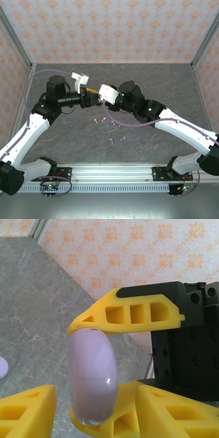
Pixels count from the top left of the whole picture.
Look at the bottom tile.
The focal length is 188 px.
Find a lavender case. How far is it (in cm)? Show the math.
Location: (91, 376)
Edges: (91, 329), (95, 424)
Size in pixels = √((95 − 91)² + (424 − 329)²) = 95 px
Actual size ≈ 4.3 cm
Distance = focal length × actual size / size in pixels = 188 × 4.3 / 95 = 8.5 cm
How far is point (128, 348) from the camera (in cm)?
69.6
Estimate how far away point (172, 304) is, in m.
0.102
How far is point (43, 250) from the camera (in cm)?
76.9
